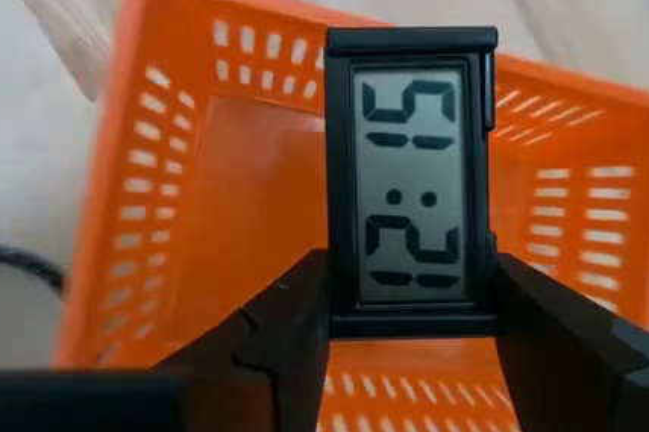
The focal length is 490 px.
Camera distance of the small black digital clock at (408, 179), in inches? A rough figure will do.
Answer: 4 inches
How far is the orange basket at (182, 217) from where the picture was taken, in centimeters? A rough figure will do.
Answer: 16 centimeters
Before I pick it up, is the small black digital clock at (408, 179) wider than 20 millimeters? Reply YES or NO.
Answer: YES
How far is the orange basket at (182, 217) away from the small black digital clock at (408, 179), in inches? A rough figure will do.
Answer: 4 inches
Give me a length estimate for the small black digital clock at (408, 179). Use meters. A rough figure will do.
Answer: 0.06 meters
